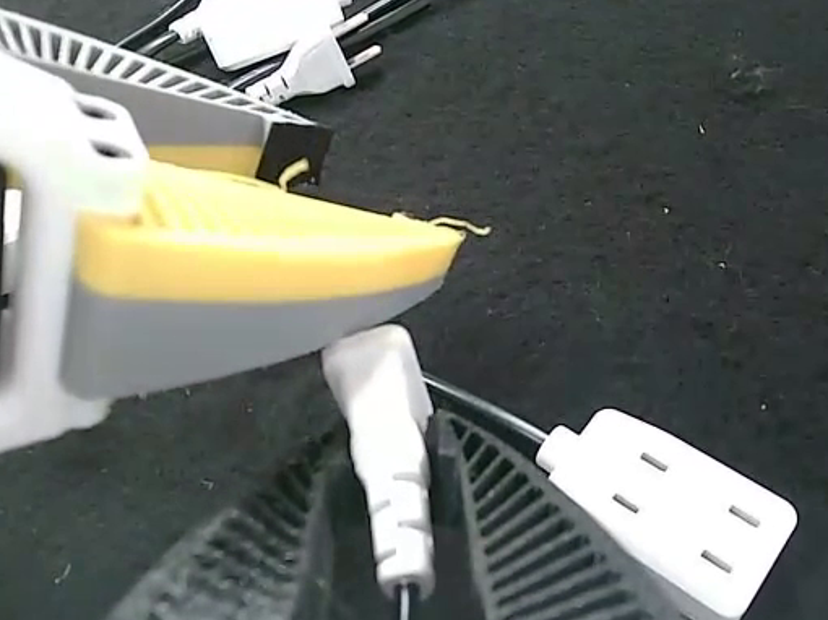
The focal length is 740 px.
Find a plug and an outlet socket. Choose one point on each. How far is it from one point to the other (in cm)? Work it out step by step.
Plug: at (377, 390), depth ~ 12.0 cm
Outlet socket: at (672, 512), depth ~ 16.2 cm
Difference across the image ~ 6.7 cm
Depth difference = 16.2 - 12.0 = 4.2 cm
Total distance = sqrt(difference across the image**2 + depth difference**2) = sqrt(6.7**2 + 4.2**2) = 7.9 cm
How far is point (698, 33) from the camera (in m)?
0.284
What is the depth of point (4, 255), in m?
0.073
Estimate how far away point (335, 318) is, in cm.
10.2
